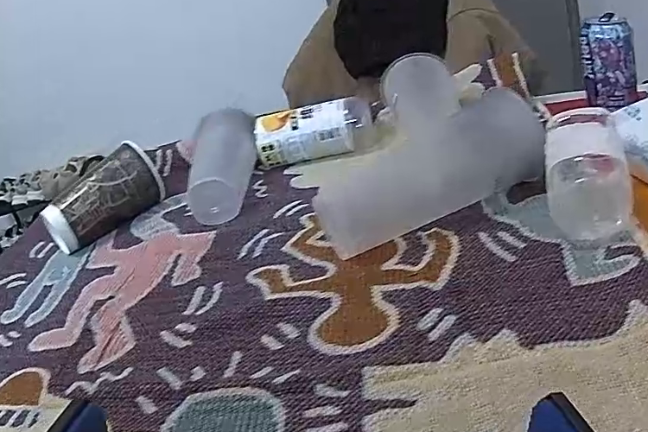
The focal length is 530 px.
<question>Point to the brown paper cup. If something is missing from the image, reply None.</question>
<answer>(108, 193)</answer>
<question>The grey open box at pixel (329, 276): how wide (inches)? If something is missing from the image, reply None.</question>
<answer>None</answer>
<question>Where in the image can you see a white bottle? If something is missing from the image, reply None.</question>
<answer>(309, 134)</answer>
